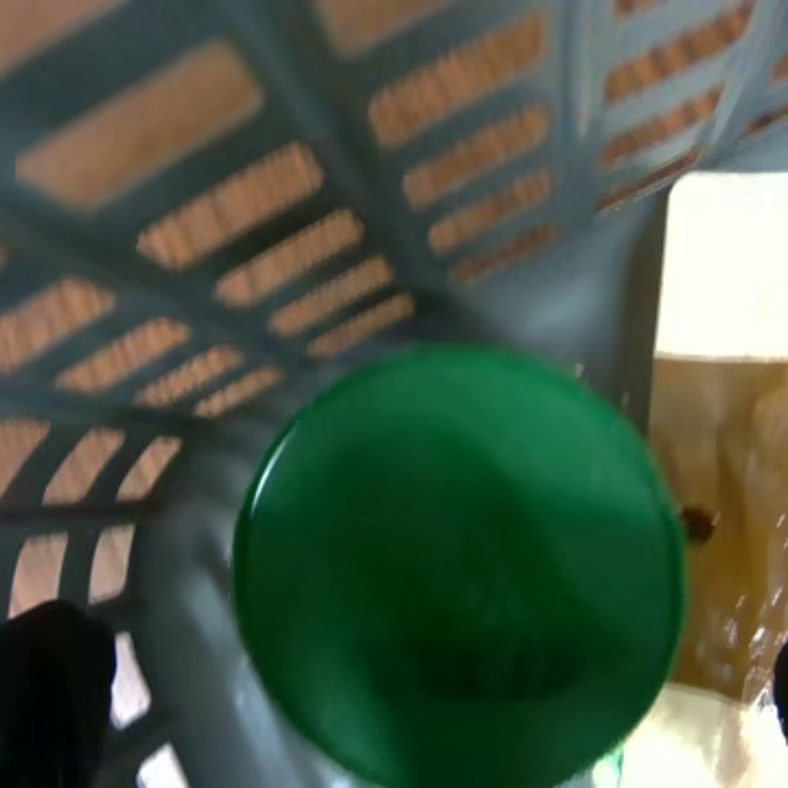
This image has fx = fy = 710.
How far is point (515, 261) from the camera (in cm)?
17.1
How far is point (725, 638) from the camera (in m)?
0.144
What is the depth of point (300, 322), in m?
0.152
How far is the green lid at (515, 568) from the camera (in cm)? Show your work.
Actual size: about 6.5 cm
Endpoints: (235, 568), (681, 568)
Size in pixels = 681 - 235 = 446 px
Distance = focal length * actual size / size in pixels = 710 * 6.5 / 446 = 10.3 cm
